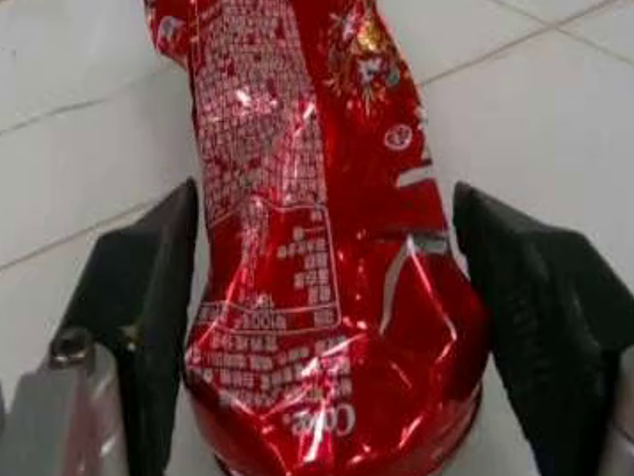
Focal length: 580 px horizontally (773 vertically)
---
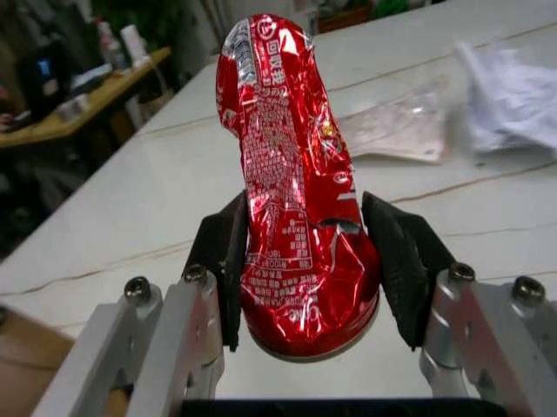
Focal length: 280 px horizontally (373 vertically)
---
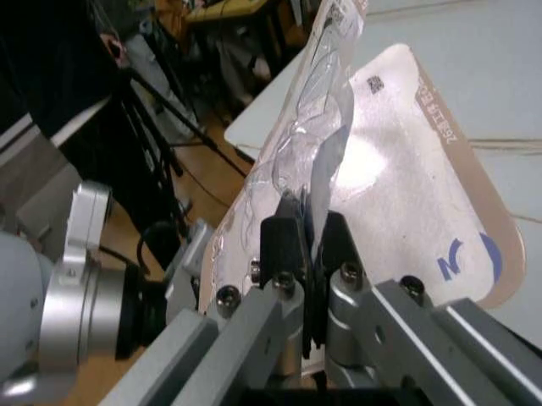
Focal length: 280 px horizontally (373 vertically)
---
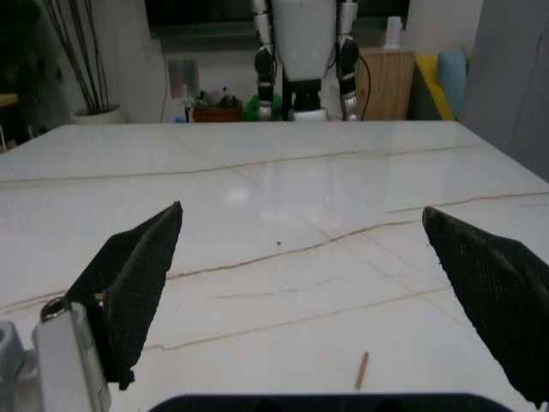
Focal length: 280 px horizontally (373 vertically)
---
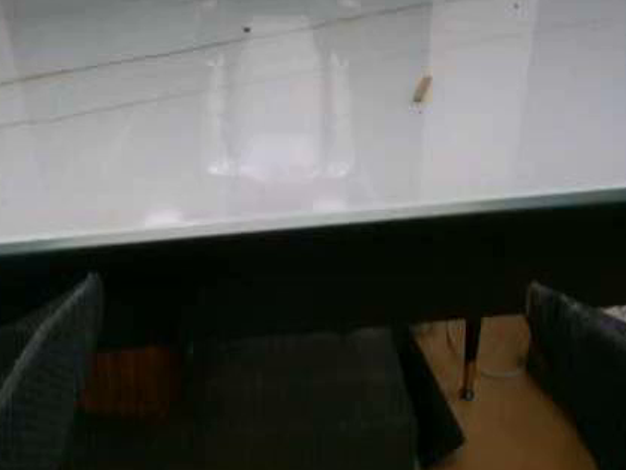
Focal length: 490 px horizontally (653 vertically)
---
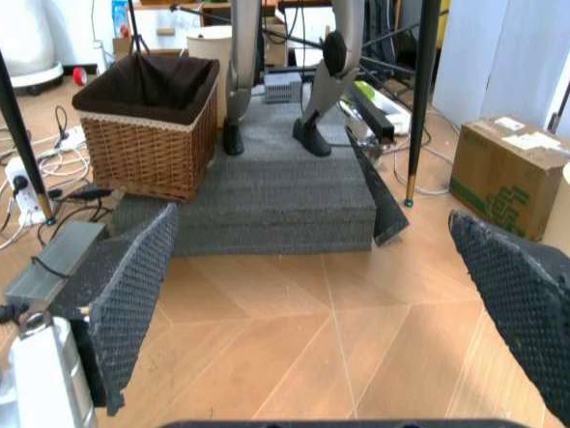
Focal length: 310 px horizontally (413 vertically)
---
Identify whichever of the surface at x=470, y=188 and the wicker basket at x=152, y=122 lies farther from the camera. The surface at x=470, y=188.
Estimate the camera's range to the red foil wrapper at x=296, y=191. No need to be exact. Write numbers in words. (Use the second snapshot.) Eleven centimetres.
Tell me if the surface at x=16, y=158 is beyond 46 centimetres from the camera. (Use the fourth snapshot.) Yes.
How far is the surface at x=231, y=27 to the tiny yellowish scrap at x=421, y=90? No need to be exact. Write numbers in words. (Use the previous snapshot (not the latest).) Twenty centimetres.
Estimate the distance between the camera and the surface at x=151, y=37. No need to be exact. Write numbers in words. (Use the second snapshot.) Two hundred forty-six centimetres.
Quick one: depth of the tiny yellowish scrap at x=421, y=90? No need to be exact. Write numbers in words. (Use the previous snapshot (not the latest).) Twenty-six centimetres.
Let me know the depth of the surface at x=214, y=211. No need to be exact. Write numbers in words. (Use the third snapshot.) One hundred ninety-three centimetres.
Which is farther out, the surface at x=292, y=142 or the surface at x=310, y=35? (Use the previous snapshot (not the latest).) The surface at x=310, y=35.
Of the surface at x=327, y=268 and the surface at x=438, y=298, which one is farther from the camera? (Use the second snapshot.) The surface at x=327, y=268.
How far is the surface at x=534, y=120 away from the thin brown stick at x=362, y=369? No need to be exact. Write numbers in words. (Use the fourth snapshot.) One hundred twenty-nine centimetres.
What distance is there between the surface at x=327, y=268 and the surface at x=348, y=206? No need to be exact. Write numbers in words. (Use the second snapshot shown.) Two centimetres.
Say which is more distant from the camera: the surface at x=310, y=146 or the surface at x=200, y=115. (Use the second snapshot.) The surface at x=200, y=115.
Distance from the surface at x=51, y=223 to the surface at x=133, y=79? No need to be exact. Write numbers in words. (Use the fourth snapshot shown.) Two hundred thirty-three centimetres.
